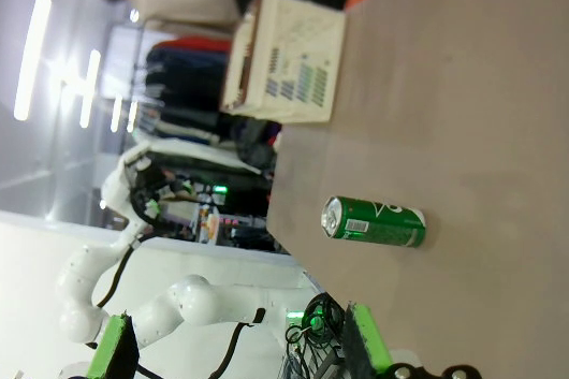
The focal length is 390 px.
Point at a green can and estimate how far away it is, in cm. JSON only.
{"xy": [348, 219], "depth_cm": 43.1}
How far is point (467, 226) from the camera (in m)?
0.38
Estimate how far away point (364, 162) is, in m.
0.64
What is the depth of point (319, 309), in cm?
94.0
